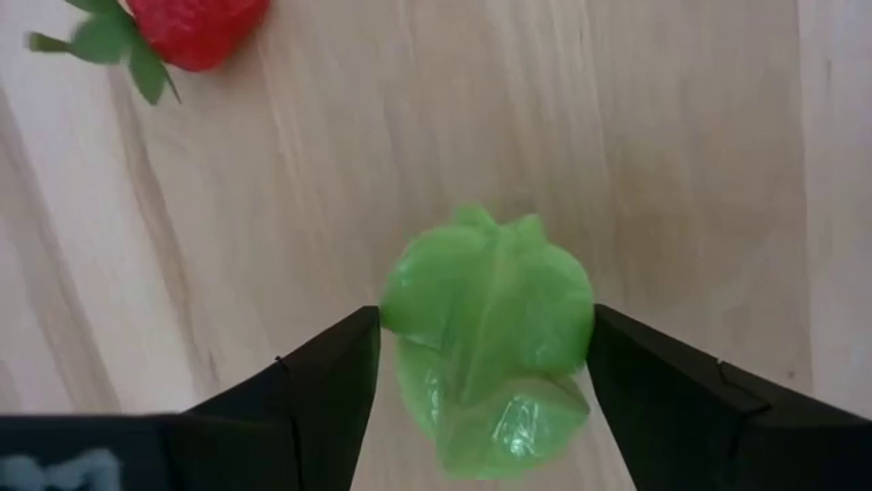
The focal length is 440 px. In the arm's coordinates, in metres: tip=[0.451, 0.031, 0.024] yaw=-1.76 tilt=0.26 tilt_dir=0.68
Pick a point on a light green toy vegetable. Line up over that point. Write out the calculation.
Light green toy vegetable: pixel (488, 299)
Spot straight below the gripper: (480, 323)
Offset right in the picture ≈ 0.003 m
Offset up in the picture ≈ 0.010 m
Picture right, in the arm's axes = (cos(yaw), sin(yaw)) = (cos(-1.76), sin(-1.76)) = (-0.188, -0.982)
Picture up, in the arm's axes = (-sin(yaw), cos(yaw)) = (0.982, -0.188)
Move = offset right · picture right + offset up · picture up = 0.003 · (-0.188, -0.982) + 0.010 · (0.982, -0.188) = (0.009, -0.005) m
Target = tip + move = (0.451, 0.031) + (0.009, -0.005) = (0.460, 0.026) m
Distance to move = √(0.009² + (-0.005)²) = 0.010 m
Lined up before moving (within 0.02 m)? 0.010 < 0.02, so yes
